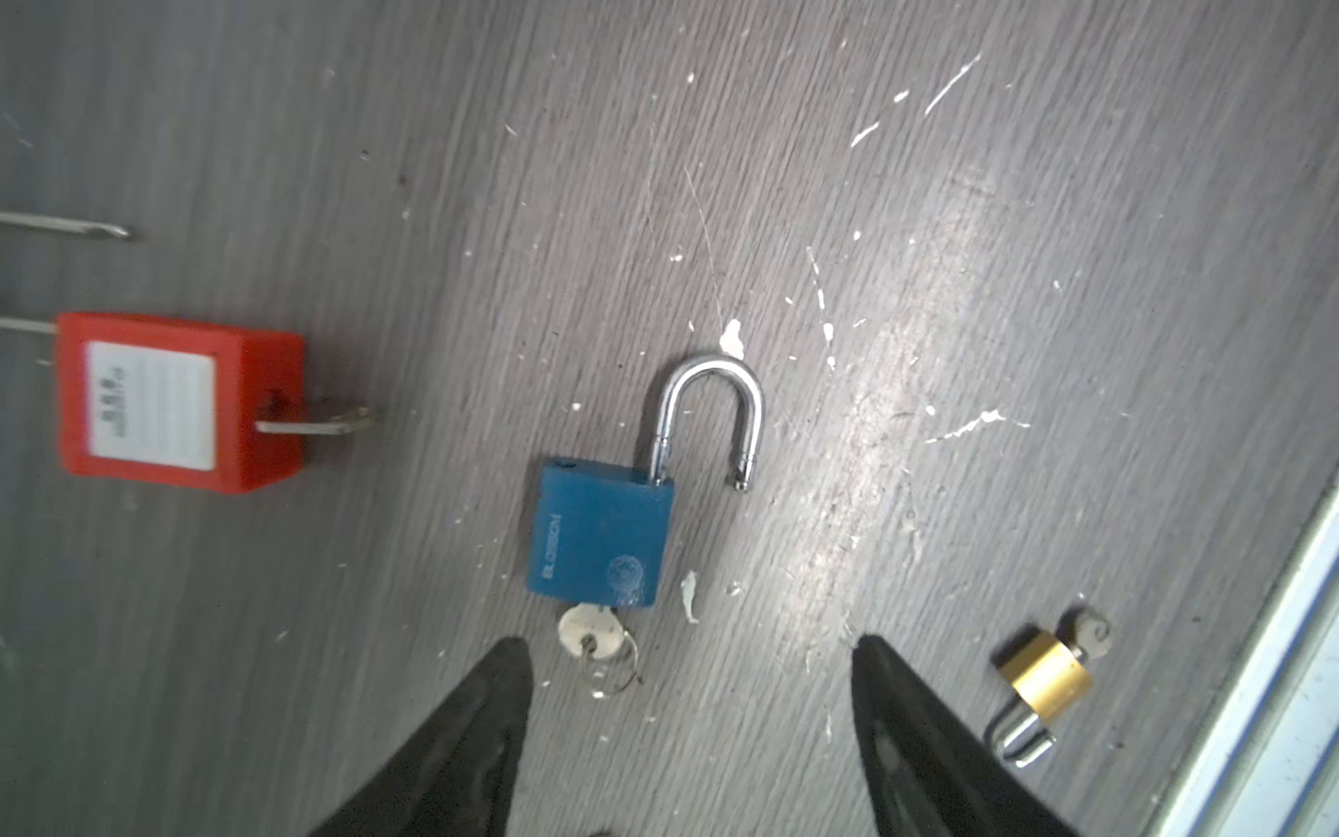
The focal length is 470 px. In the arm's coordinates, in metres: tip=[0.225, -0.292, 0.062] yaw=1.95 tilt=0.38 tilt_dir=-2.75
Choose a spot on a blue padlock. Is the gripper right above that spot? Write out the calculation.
Blue padlock: at (602, 536)
Where the gripper would land: (683, 559)
Gap right in the picture ≈ -0.022 m
Gap up in the picture ≈ 0.013 m
Picture right, in the arm's axes = (cos(yaw), sin(yaw)) = (cos(1.95), sin(1.95)) = (-0.370, 0.929)
Picture up, in the arm's axes = (-sin(yaw), cos(yaw)) = (-0.929, -0.370)
Move = gap right × picture right + gap up × picture up = -0.022 × (-0.370, 0.929) + 0.013 × (-0.929, -0.370) = (-0.004, -0.025) m
New position = tip + move = (0.225, -0.292) + (-0.004, -0.025) = (0.221, -0.317) m
Distance to move = √((-0.004)² + (-0.025)²) = 0.025 m
Lined up (within 0.02 m)? 0.025 ≥ 0.02, so no
